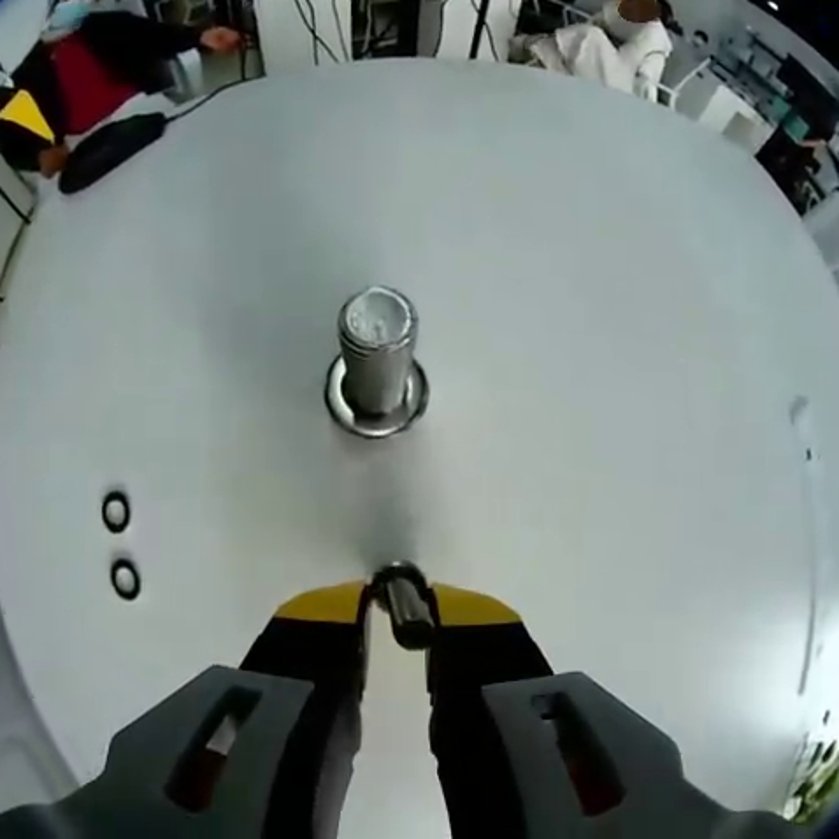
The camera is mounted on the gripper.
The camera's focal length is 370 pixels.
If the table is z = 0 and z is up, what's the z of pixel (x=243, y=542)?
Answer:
~0.0 inches.
